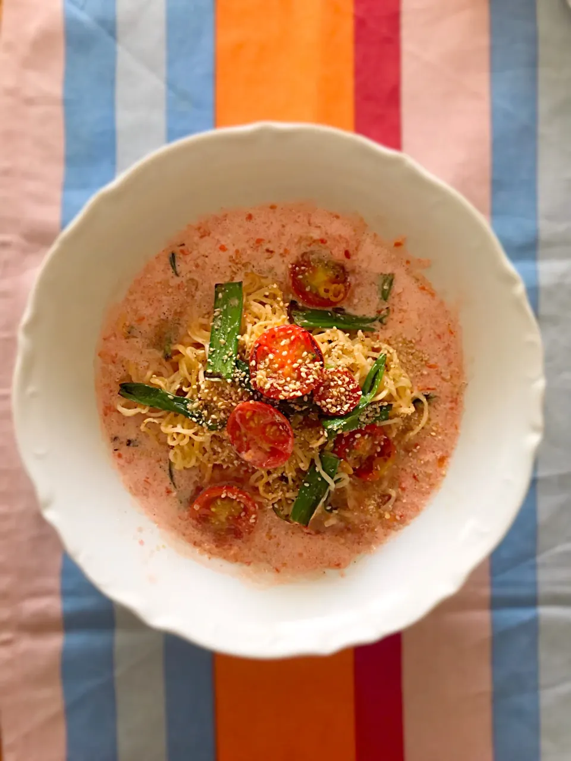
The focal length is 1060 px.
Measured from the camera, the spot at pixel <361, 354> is 450 mm away.
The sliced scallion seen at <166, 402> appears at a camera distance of 452 mm.
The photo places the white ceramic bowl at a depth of 439 mm.
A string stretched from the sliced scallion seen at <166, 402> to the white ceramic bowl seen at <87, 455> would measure 40 mm.
